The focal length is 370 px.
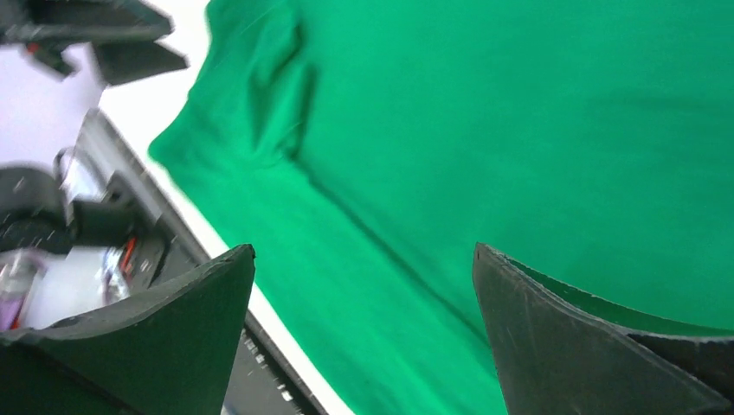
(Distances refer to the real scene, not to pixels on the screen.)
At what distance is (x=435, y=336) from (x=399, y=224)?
0.244 ft

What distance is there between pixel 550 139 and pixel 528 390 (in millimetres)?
145

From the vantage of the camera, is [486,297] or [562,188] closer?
[486,297]

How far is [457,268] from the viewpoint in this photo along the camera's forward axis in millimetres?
223

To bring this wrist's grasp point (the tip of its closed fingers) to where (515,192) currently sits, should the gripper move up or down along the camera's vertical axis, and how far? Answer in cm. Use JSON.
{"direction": "up", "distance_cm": 2.6}

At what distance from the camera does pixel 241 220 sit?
0.348 meters

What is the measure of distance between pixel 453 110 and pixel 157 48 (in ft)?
0.910

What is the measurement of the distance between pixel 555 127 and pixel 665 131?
0.047 meters

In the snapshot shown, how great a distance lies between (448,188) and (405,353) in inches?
4.25

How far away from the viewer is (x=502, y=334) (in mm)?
117

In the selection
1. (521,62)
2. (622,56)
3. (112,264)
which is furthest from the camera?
(112,264)

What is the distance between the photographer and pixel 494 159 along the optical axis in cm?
21.7

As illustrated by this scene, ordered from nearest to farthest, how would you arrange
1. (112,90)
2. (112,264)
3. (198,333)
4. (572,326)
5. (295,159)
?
(572,326) → (198,333) → (295,159) → (112,264) → (112,90)

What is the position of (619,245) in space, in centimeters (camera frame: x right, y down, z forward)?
(12.1, 1.7, 17.7)

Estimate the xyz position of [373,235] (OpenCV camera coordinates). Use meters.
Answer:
(0.006, 0.018, 0.262)

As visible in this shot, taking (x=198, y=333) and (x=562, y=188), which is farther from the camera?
(x=562, y=188)

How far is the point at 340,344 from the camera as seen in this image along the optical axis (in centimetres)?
26.6

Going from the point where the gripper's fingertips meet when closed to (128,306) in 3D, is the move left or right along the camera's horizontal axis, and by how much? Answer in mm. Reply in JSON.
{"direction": "left", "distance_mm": 53}

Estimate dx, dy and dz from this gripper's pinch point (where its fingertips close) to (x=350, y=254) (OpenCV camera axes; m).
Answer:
(-0.009, 0.016, 0.121)

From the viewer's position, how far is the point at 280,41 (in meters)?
0.334

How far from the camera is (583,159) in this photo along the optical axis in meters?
0.190

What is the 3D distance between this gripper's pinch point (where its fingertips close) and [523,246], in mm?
102

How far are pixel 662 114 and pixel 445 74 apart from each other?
0.391 ft

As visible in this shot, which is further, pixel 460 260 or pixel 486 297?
pixel 460 260

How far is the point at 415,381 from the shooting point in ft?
0.756

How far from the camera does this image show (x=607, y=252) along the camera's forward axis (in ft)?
0.590

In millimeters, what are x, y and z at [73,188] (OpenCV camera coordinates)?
(-506, -35, 641)
